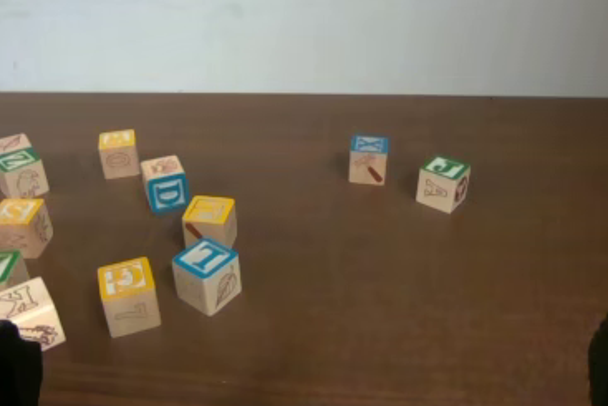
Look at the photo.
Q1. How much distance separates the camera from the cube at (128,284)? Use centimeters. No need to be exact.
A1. Approximately 31 centimeters

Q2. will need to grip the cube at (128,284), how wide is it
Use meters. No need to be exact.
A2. Approximately 0.03 meters

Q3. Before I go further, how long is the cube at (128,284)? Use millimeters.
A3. Approximately 41 millimeters

